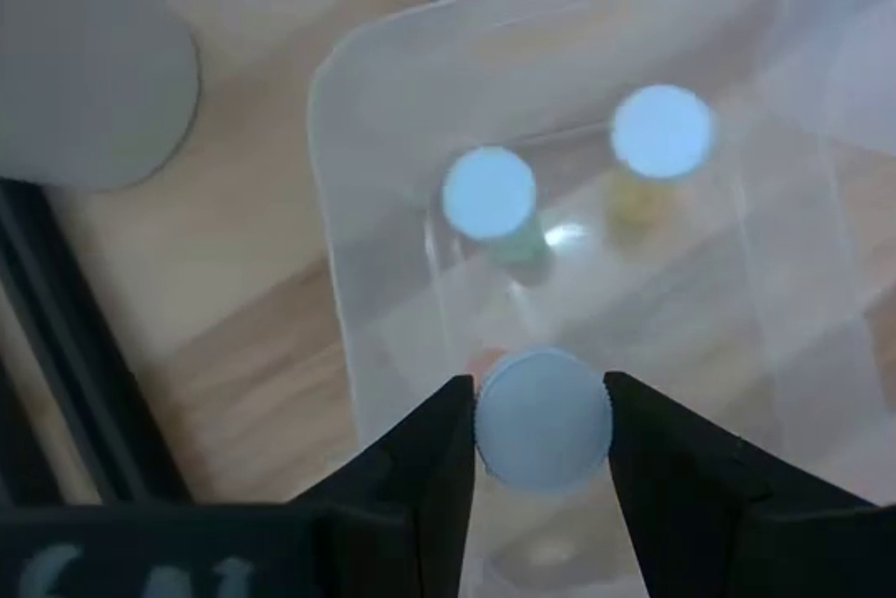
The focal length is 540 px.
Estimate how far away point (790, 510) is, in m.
0.055
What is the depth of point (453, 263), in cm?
21.5
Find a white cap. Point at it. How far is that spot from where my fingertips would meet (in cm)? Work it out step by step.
Where the fingertips would meet: pixel (537, 398), depth: about 11.0 cm
White cap: pixel (661, 122), depth: about 14.2 cm
Forward = object depth - fingertip depth = 14.2 - 11.0 = 3.2 cm
Right of the fingertips: about 3.6 cm
Down from the fingertips: about -6.7 cm
Straight-line distance = sqrt(forward^2 + right^2 + down^2) = sqrt(3.2^2 + 3.6^2 + (-6.7)^2) = 8.3 cm
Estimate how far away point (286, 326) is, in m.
0.224
